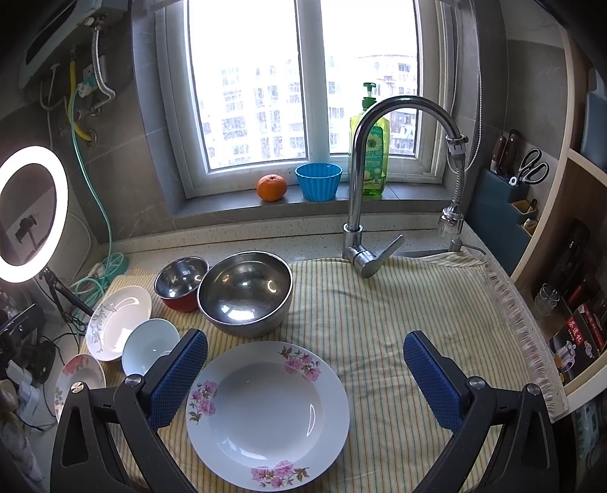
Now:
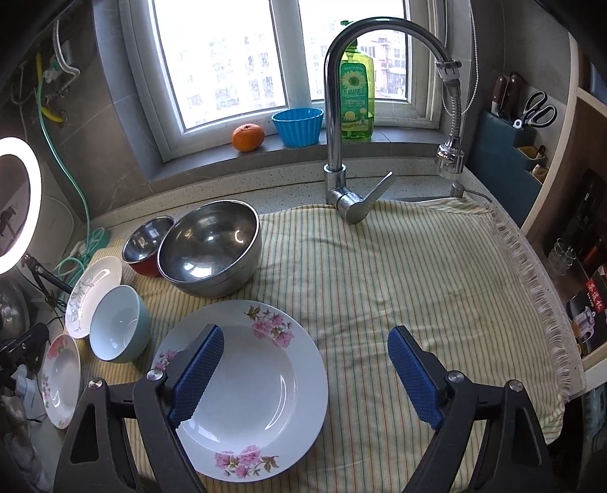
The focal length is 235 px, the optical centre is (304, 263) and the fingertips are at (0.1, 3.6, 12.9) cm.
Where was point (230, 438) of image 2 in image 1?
[265, 456]
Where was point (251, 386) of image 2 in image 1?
[283, 412]
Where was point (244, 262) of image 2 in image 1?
[280, 311]
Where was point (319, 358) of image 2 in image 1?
[343, 389]
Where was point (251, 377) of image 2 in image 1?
[283, 405]
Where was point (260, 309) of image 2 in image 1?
[292, 349]
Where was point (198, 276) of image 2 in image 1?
[237, 319]
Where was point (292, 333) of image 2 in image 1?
[319, 370]
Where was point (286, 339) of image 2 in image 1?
[315, 374]
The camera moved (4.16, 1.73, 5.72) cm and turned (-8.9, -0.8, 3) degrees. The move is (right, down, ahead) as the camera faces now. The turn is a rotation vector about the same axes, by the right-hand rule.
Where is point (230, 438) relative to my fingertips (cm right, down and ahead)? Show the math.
In image 1: (265, 456)
Lens distortion: too large to triangulate
Depth by eye ~ 18.0 cm
Right of the camera ~ -7.5 cm
Down from the camera ~ 17.8 cm
From the fingertips = (right, down, depth) - fingertips = (-7.5, 17.8, 18.0) - (0.1, 3.6, 12.9) = (-7.6, 14.2, 5.1) cm
Would the fingertips close on that exact spot? no
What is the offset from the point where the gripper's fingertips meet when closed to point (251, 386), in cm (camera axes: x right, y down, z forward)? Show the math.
In image 1: (283, 412)
Lens distortion: too large to triangulate
Depth by eye ~ 21.8 cm
Right of the camera ~ -5.6 cm
Down from the camera ~ 13.0 cm
From the fingertips = (right, down, depth) - fingertips = (-5.6, 13.0, 21.8) - (0.1, 3.6, 12.9) = (-5.7, 9.4, 8.9) cm
Would the fingertips close on that exact spot? no
